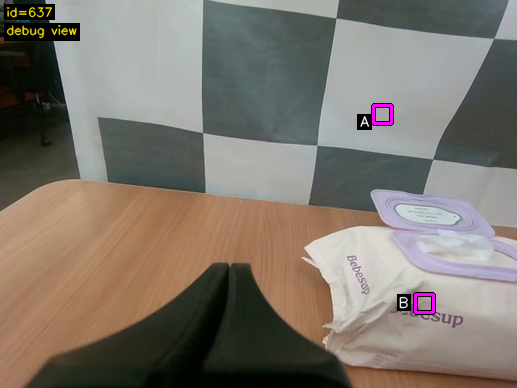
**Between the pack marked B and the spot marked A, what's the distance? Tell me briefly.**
distance from the pack marked B to the spot marked A is roughly 0.251 m

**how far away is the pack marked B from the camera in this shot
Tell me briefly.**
The depth of the pack marked B is 0.212 m.

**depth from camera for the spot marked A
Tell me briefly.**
In this image, the depth of the spot marked A is roughly 0.391 m.

